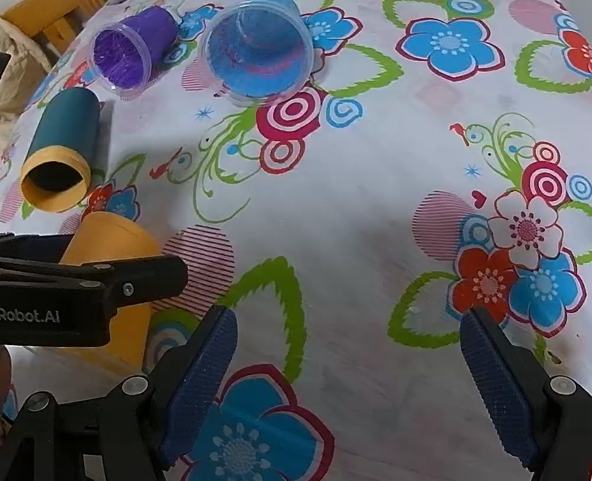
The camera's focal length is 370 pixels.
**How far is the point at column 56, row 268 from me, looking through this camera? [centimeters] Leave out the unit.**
12.4

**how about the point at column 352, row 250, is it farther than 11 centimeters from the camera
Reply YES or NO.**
YES

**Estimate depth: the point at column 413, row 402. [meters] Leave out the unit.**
0.142

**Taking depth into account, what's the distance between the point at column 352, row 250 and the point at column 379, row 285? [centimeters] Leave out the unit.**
2.3

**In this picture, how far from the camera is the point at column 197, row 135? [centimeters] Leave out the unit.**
25.4

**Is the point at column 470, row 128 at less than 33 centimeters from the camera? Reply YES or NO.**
YES

